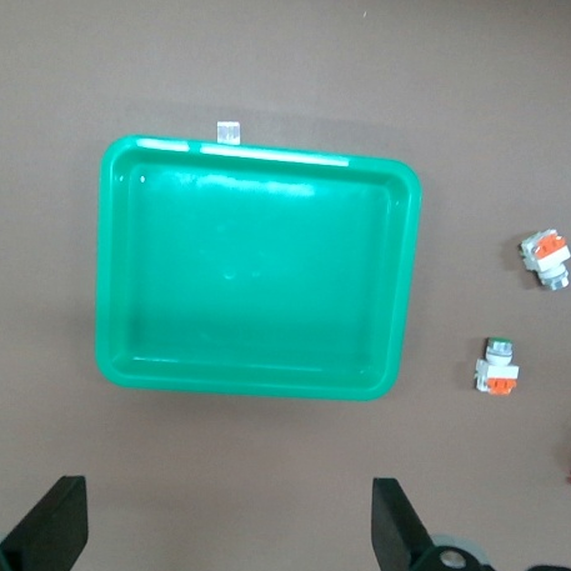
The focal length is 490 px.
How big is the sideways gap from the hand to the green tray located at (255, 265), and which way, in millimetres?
3 millimeters right
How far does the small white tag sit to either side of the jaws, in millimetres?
25 millimeters left
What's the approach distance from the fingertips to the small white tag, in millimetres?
About 366 millimeters
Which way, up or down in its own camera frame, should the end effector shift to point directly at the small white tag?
Up
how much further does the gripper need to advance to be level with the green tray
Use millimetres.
About 381 millimeters
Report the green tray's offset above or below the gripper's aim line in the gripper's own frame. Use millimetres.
73 millimeters up
